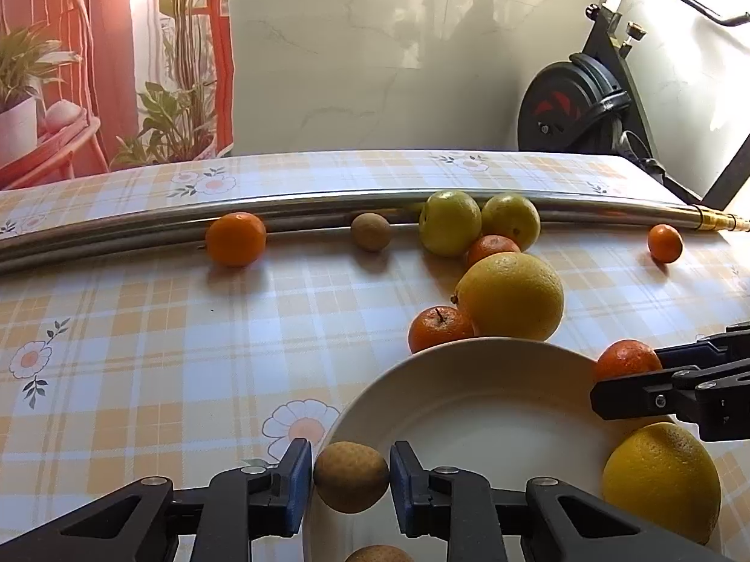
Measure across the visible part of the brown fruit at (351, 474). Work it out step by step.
Actual span ≈ 2.3 cm
Edges: (344, 512), (358, 443)
Span in pixels = √((358 − 344)² + (512 − 443)²) = 70 px
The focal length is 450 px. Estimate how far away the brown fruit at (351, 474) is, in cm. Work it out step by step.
Distance from the camera = focal length × actual span / span in pixels = 450 × 2.3 / 70 = 14.8 cm
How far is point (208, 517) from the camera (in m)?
0.080
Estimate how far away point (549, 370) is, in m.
0.222
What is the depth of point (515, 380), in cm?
22.4
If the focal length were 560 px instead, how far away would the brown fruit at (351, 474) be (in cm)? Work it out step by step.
Distance from the camera = focal length × actual span / span in pixels = 560 × 2.3 / 70 = 18.4 cm
